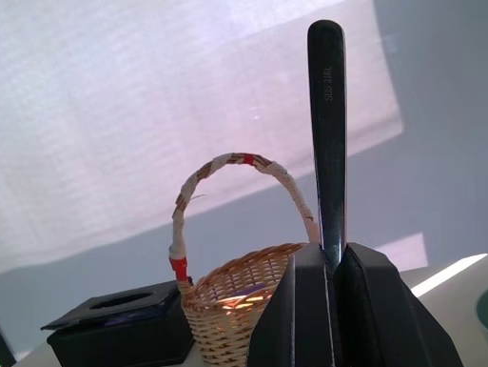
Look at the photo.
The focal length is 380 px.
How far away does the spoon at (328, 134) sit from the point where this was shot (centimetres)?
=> Estimated at 8.8 centimetres.
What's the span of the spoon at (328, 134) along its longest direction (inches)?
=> Around 2.2 inches, longest side.
